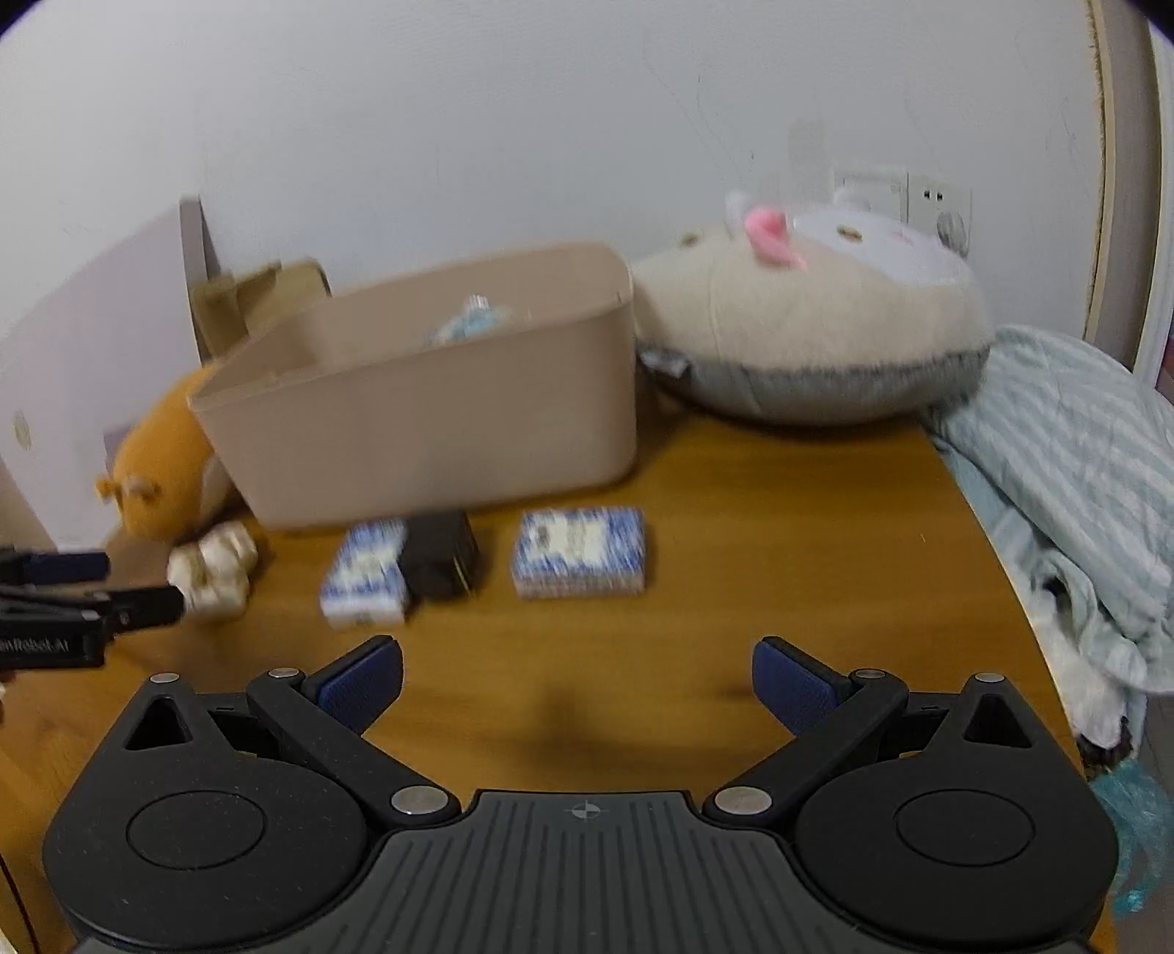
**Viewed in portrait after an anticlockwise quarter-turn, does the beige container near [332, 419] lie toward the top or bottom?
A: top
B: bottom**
B: bottom

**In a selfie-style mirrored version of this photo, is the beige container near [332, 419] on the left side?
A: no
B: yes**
A: no

